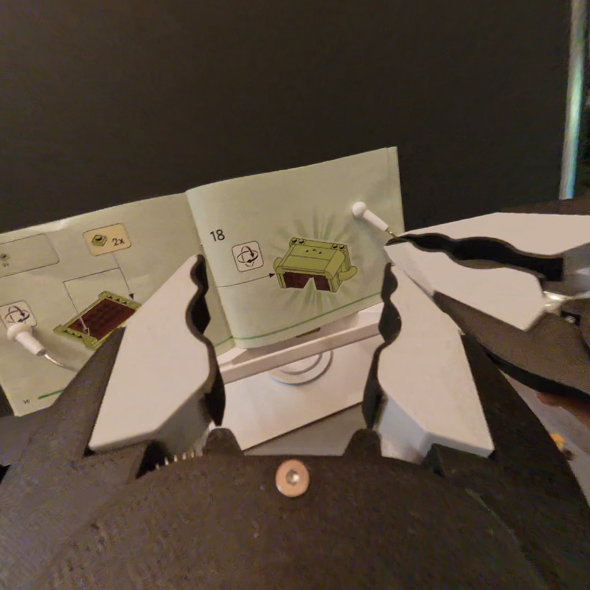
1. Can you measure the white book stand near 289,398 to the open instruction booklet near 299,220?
My estimate is 20.9 centimetres.
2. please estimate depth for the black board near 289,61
About 15.2 centimetres from the camera.
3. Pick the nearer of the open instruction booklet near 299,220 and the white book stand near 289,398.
That would be the open instruction booklet.
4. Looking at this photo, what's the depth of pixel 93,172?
15.1 centimetres or so.
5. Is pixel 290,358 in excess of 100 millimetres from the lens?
Yes
